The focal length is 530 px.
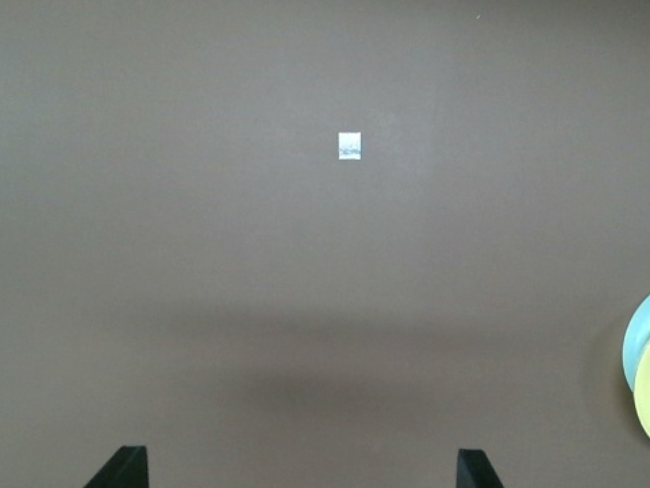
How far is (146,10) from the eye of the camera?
58.2cm

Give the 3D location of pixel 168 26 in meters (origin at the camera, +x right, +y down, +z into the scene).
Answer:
(-0.171, -0.238, 0.582)

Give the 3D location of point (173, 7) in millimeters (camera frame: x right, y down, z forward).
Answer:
(-165, -258, 581)

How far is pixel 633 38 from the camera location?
56.4 centimetres

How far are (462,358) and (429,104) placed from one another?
0.29 meters

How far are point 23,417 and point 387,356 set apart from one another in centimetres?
43.6

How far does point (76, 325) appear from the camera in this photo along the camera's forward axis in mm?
607

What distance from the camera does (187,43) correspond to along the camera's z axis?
0.58 meters

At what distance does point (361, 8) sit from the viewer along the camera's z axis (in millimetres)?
573

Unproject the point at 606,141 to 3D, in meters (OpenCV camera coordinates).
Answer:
(0.310, -0.113, 0.572)

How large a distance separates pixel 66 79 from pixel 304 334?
389mm

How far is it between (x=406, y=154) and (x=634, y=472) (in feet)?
1.51

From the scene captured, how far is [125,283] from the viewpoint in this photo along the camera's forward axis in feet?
1.98

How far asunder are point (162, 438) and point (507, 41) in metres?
0.60

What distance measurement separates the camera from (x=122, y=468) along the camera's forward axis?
0.437 feet

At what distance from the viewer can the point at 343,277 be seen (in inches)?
23.27

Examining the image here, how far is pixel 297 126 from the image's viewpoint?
0.58 meters

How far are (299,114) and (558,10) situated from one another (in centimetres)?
30.2

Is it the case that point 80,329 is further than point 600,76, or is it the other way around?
point 80,329
